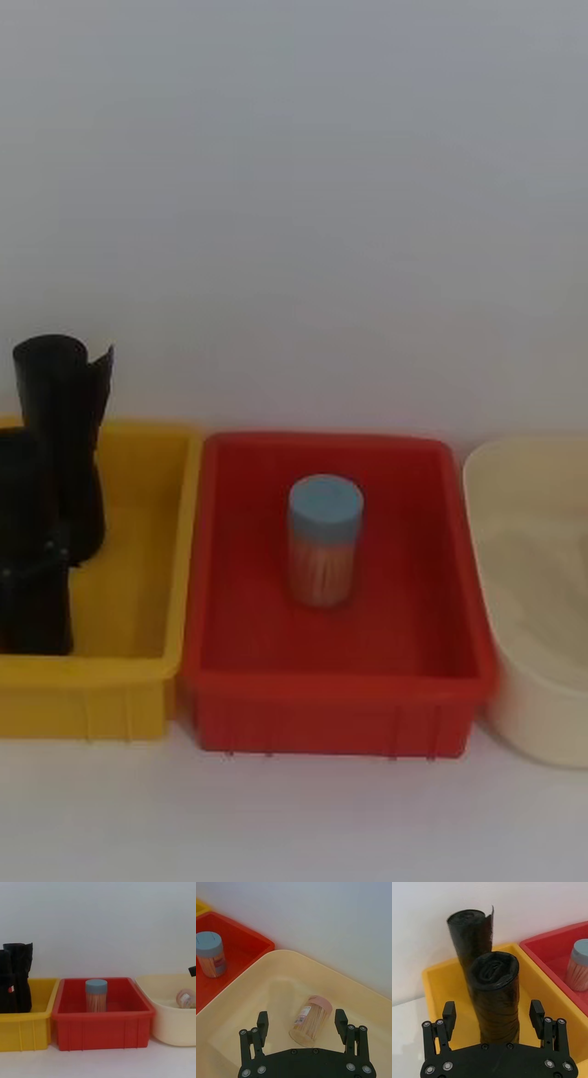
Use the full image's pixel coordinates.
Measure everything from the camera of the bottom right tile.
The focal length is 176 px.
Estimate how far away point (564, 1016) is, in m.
0.236
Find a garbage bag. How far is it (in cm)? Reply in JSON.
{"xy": [495, 996], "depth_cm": 13.4}
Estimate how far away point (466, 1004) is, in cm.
32.6
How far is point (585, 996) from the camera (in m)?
0.323
